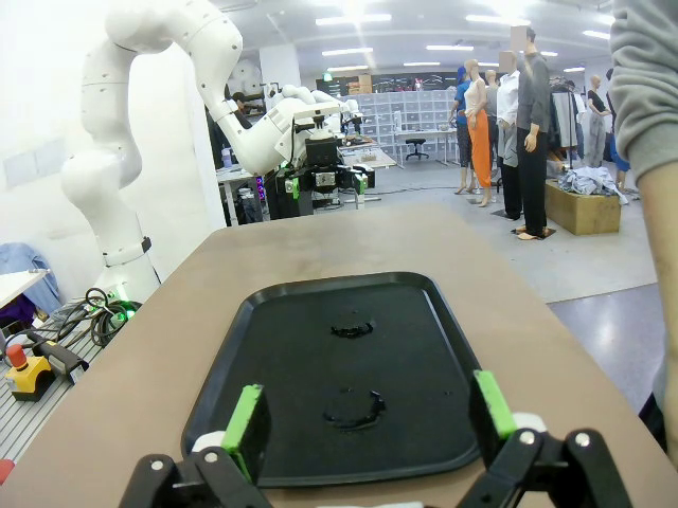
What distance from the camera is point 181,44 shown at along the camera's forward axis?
0.60 metres

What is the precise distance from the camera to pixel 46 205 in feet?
5.61

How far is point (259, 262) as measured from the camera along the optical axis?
680 mm

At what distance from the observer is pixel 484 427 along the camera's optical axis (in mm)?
110

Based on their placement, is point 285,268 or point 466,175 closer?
point 285,268

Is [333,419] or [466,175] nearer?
[333,419]

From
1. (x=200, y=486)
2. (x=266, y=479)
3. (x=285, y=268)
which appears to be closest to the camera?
(x=200, y=486)

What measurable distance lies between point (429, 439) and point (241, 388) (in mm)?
191

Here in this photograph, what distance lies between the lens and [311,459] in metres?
0.27

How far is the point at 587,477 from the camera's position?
0.231ft

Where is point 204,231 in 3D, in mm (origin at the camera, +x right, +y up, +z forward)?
(-662, 174, 1783)

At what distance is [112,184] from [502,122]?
3488 millimetres

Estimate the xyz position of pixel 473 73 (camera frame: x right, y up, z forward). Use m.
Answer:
(1.473, 2.130, 3.628)

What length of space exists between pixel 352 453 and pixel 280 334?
203 millimetres

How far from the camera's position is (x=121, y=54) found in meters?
0.58

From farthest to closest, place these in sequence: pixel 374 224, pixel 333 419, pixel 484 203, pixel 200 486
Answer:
pixel 484 203, pixel 374 224, pixel 333 419, pixel 200 486

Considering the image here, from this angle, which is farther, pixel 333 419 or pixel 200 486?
pixel 333 419

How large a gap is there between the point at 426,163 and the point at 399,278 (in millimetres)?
5968

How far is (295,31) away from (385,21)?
1200 mm

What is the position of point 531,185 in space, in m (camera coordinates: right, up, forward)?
(1.644, 0.694, 2.915)

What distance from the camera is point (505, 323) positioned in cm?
41.0

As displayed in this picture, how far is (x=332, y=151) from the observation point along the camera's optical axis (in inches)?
23.08

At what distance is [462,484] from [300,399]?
16.7 cm
